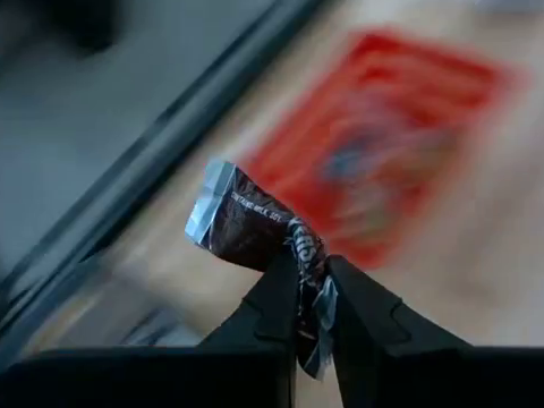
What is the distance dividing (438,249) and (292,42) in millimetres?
243

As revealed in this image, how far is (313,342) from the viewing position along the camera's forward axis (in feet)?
0.31

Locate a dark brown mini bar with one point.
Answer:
(252, 215)

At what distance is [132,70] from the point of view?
1710 millimetres

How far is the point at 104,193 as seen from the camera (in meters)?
1.40

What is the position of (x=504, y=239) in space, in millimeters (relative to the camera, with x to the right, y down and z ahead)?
(147, 23, 228)

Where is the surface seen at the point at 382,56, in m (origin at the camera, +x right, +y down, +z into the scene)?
(0.081, -0.108, 0.268)

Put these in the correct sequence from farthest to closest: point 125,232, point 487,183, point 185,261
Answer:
1. point 125,232
2. point 185,261
3. point 487,183

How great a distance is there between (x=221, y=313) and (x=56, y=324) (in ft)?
0.52

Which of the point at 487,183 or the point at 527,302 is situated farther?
the point at 487,183

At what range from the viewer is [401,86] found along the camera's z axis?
27.5 cm

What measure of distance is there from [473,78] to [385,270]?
13.5cm

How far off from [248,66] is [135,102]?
140.2 cm

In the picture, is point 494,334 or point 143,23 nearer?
point 494,334

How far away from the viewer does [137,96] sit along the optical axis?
1.61 meters

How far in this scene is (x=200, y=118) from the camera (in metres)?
0.34

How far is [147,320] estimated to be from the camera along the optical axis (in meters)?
0.29

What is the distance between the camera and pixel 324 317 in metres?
0.09
